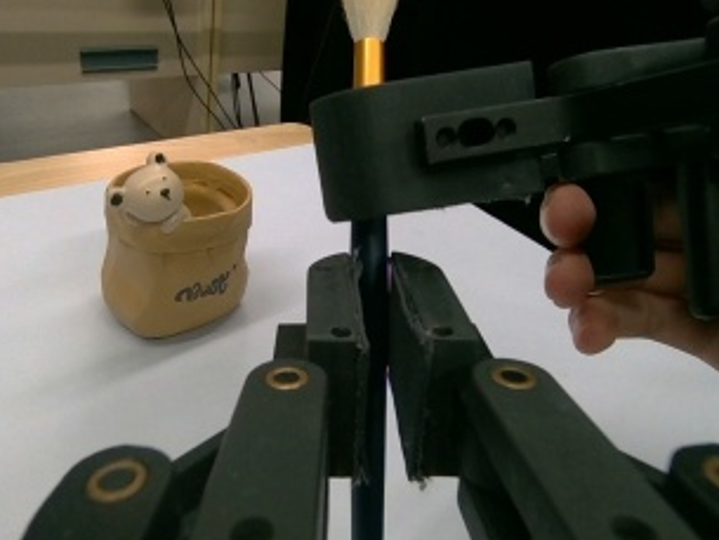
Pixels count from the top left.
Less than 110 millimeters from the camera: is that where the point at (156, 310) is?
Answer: No
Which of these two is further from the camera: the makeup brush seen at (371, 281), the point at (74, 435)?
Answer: The point at (74, 435)
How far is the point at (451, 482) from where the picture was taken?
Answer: ~251 millimeters
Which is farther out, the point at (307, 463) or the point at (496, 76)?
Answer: The point at (496, 76)
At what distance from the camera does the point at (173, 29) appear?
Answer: ~1379 millimeters
